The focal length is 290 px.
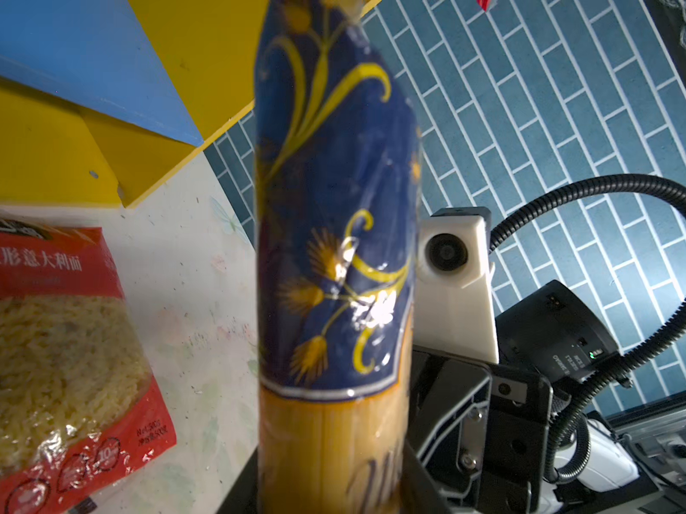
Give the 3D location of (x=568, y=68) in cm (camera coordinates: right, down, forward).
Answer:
(40.9, -31.8, 57.7)

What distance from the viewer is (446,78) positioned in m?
0.616

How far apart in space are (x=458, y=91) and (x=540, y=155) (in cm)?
19.8

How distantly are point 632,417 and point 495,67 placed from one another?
71.3 cm

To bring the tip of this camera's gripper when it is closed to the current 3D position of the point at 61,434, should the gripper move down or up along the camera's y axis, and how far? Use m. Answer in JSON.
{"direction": "down", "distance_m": 0.054}

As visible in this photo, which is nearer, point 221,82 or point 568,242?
point 221,82

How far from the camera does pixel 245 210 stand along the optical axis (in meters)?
0.717

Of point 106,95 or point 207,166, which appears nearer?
point 106,95

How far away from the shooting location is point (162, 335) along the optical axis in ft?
1.075

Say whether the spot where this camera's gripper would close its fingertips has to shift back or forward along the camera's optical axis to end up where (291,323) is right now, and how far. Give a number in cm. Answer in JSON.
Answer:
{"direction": "back", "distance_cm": 3.3}

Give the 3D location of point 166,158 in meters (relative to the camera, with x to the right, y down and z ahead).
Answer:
(-0.218, -0.111, 0.353)

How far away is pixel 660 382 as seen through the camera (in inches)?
23.70

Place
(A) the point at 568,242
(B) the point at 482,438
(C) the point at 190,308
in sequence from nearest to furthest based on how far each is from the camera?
(B) the point at 482,438 < (C) the point at 190,308 < (A) the point at 568,242

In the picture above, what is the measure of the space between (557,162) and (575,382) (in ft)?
1.810

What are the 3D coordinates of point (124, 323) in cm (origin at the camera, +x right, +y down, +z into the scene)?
(-20.8, 5.9, 26.1)

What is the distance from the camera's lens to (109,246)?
323mm

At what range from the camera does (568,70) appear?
577 millimetres

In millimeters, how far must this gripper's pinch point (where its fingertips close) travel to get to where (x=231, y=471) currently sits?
323

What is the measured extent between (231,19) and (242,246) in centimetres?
37.1

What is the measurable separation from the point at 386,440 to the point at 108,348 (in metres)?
0.273

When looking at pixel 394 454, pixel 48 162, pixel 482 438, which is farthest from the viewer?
pixel 48 162

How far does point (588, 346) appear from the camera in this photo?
173 millimetres

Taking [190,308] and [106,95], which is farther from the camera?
[190,308]

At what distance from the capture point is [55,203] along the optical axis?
0.929ft

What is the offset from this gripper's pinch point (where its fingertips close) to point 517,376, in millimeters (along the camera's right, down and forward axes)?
(90, -4, 50)

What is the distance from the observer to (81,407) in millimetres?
195

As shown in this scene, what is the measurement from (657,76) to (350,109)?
2.557 ft
